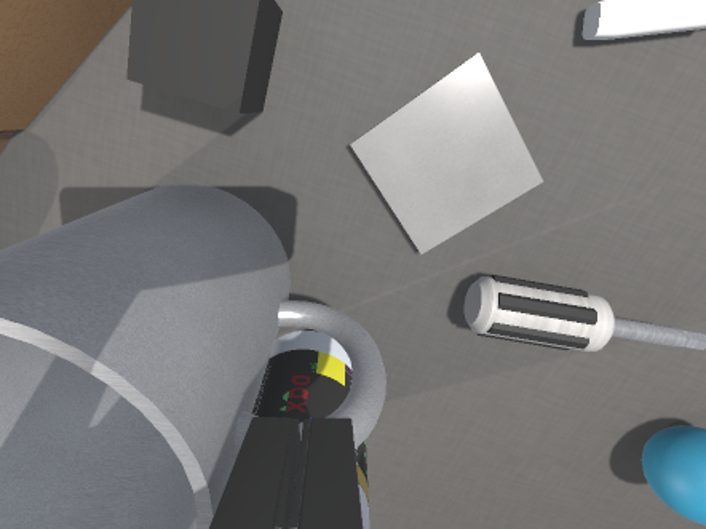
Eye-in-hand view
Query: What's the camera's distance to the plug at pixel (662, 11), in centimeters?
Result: ~12.2 centimeters
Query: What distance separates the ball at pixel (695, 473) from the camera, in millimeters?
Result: ~168 millimeters
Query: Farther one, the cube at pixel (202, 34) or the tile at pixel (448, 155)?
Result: the tile
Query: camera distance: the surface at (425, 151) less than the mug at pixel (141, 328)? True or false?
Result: false
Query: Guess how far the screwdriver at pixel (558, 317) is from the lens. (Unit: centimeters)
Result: ~14.7 centimeters
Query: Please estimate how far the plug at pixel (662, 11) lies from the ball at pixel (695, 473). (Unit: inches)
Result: ~6.9 inches
